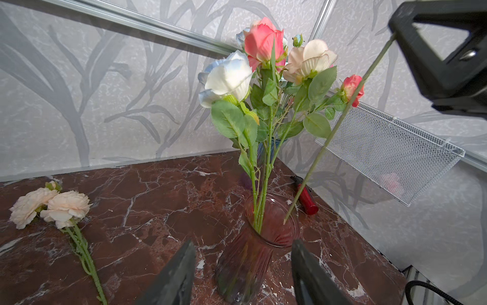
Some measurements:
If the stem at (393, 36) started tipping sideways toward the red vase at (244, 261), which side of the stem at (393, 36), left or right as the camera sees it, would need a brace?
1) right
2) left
2
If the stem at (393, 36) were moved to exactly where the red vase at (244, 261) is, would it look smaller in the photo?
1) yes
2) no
1
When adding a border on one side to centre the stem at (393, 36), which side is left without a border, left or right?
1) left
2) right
1
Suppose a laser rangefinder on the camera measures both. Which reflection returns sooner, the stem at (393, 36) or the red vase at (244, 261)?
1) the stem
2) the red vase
1
